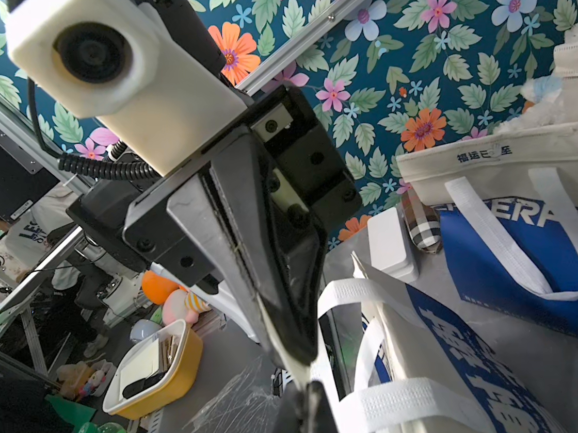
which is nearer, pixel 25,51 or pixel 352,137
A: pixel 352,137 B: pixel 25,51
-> B
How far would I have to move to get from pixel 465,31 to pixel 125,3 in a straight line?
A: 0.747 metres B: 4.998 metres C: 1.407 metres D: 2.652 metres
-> A
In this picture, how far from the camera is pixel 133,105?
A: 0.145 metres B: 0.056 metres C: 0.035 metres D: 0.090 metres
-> A
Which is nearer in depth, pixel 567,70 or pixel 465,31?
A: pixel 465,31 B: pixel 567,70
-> B
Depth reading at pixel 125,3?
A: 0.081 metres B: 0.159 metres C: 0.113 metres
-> C
